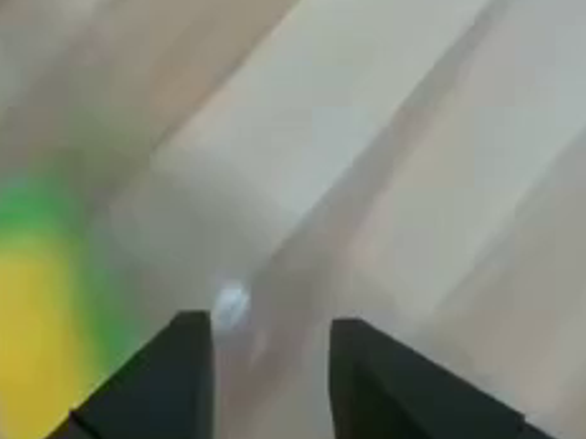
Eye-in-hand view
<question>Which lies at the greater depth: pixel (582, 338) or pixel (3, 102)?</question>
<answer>Pixel (582, 338) is further.</answer>
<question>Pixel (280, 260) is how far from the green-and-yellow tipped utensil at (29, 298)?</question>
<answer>Somewhere around 3 in.</answer>
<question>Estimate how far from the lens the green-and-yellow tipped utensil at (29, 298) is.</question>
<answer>Somewhere near 10 in.</answer>
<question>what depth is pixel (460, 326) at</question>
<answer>Approximately 11 in.</answer>
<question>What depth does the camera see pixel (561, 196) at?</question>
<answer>It's about 12 in away.</answer>
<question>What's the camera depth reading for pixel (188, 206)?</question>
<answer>Roughly 10 in from the viewpoint.</answer>
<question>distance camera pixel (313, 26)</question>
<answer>11 in.</answer>
